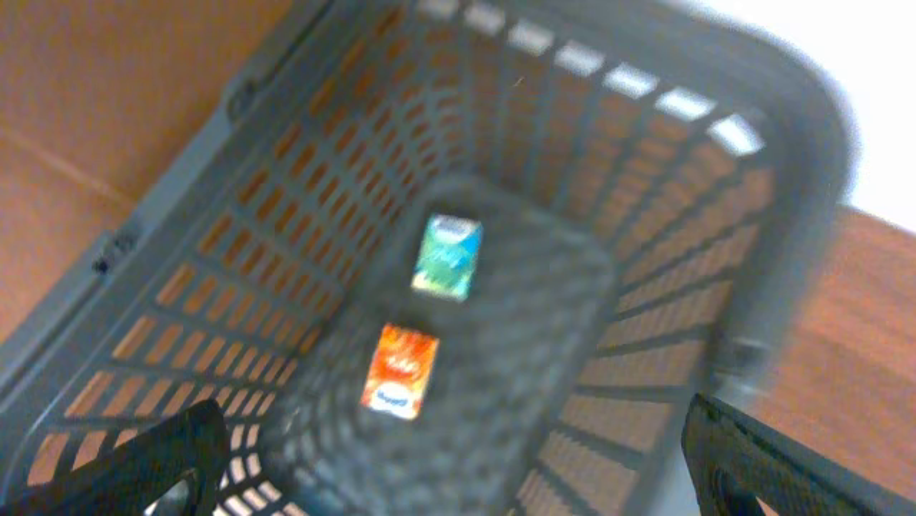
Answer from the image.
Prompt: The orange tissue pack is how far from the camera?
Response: 42.5 cm

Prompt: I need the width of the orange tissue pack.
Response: 5.6 cm

